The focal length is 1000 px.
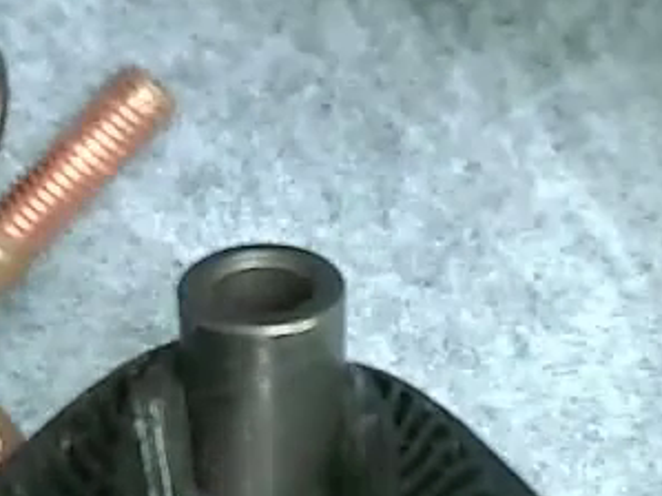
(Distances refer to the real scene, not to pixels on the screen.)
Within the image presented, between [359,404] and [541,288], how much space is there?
0.145ft

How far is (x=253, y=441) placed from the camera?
0.10 meters

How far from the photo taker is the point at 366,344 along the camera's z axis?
15.0 cm

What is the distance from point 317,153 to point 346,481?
0.152ft

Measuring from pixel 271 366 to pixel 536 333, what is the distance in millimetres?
61

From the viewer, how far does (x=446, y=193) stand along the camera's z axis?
140 mm

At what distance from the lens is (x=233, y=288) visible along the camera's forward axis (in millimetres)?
109

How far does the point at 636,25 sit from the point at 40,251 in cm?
8.4

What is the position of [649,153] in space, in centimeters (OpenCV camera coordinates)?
(4.4, -1.3, 13.8)

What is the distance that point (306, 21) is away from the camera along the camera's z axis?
0.13 meters

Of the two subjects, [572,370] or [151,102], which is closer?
[151,102]

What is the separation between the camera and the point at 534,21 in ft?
0.43

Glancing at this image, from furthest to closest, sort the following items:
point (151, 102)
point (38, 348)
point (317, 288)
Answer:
point (38, 348) > point (151, 102) > point (317, 288)

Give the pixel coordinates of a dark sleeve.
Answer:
(264, 313)

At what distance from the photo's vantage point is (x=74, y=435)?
103mm

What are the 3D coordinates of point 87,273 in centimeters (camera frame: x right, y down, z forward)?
(-3.5, 0.4, 14.4)

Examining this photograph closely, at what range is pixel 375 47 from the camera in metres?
0.13
